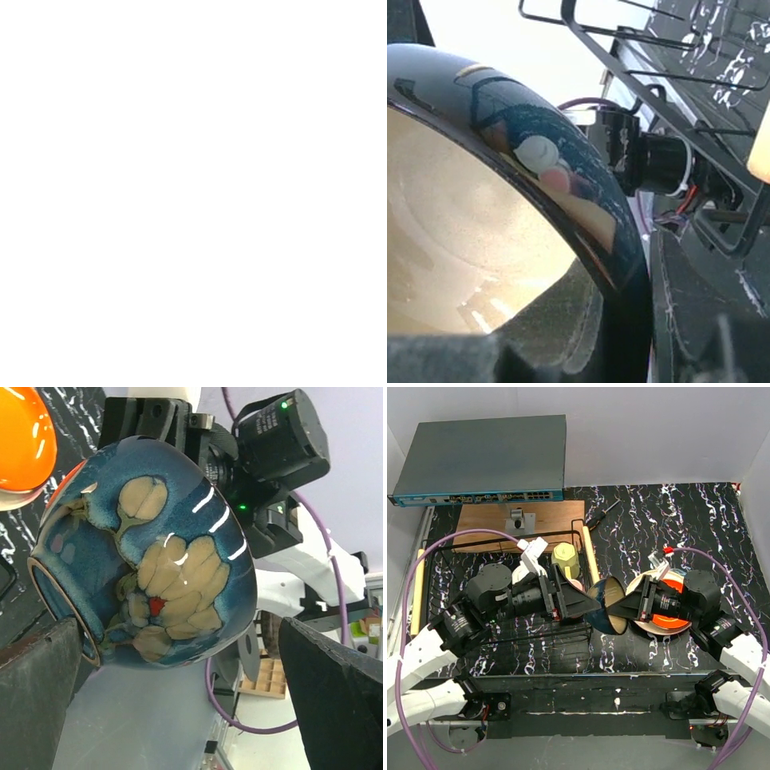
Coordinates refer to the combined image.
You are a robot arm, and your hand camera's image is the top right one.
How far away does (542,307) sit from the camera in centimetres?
9.2

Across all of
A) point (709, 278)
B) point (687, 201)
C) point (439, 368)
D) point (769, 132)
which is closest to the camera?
point (439, 368)

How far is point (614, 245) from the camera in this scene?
10.7cm

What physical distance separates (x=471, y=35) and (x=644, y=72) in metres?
0.26

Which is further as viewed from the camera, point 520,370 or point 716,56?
point 716,56

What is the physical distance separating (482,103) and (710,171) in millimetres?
449

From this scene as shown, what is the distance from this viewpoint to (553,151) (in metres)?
0.11

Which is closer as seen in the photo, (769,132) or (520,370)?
(520,370)

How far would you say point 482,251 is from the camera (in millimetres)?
159

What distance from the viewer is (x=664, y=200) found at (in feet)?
1.96

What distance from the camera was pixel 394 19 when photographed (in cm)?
21.8

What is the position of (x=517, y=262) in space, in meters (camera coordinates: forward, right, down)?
(0.156, -0.017, 0.020)

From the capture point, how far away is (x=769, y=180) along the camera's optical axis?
0.491 ft

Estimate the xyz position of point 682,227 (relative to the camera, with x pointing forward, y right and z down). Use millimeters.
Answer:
(575, 112, 39)

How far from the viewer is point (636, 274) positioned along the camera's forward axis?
107 millimetres

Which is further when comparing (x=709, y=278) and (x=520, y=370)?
(x=709, y=278)

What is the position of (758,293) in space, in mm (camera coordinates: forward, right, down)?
(445, 152, 86)

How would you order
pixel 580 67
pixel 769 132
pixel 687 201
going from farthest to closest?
pixel 580 67, pixel 687 201, pixel 769 132

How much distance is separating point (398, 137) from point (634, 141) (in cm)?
39.2

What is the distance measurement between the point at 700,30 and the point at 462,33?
0.34m

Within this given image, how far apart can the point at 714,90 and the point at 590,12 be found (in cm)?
30.8

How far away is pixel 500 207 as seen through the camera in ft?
0.49
